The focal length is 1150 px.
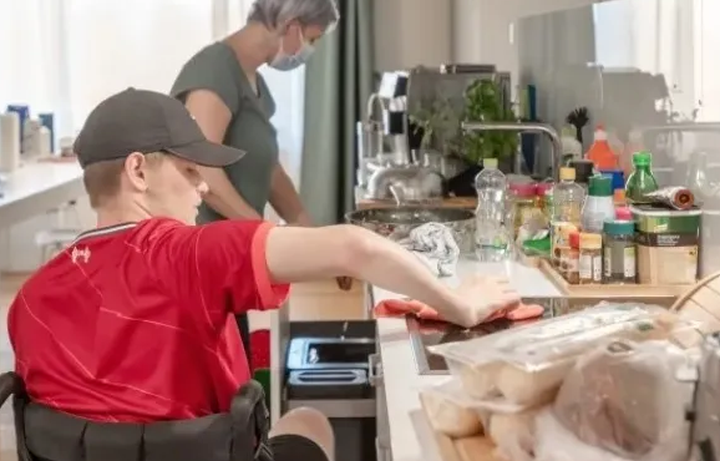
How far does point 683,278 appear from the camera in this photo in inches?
81.4

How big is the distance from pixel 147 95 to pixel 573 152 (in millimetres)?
1512

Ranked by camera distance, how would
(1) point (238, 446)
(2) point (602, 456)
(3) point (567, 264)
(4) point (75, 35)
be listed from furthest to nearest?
(4) point (75, 35), (3) point (567, 264), (1) point (238, 446), (2) point (602, 456)

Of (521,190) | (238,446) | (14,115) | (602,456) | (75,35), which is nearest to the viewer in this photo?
(602,456)

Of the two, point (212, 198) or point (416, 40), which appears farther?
point (416, 40)

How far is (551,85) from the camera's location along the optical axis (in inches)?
144

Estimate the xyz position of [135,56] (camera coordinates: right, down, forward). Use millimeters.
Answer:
(-1227, -949, 6269)

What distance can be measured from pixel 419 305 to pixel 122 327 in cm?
52

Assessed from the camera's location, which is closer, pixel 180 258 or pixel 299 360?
pixel 180 258

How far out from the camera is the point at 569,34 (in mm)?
3277

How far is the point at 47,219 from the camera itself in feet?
21.1

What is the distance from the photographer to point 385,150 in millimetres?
4596

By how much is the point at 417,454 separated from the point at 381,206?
2016mm

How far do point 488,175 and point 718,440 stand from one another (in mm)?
2016

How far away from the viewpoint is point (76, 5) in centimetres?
623

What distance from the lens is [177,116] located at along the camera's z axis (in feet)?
5.96

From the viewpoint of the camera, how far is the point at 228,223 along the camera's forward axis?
1.58 metres

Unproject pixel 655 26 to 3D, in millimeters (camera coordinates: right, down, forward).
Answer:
(623, -429, 2391)

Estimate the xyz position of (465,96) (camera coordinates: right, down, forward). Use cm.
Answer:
(36, -45, 387)

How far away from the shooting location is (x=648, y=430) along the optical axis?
1062mm

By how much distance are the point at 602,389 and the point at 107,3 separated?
5.56 meters

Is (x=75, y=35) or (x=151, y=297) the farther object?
(x=75, y=35)

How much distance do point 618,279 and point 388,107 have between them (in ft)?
7.77
